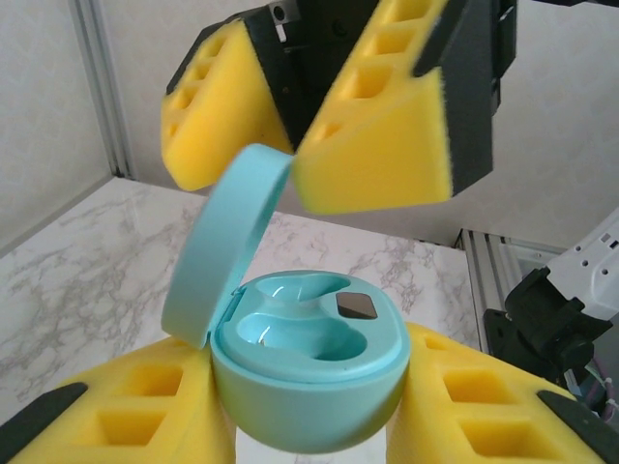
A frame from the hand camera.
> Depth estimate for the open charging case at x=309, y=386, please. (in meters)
0.062 m
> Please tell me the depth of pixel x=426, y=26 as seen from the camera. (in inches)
3.3 in
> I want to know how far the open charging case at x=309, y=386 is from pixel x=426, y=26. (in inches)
3.1 in
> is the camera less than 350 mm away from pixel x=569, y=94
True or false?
false
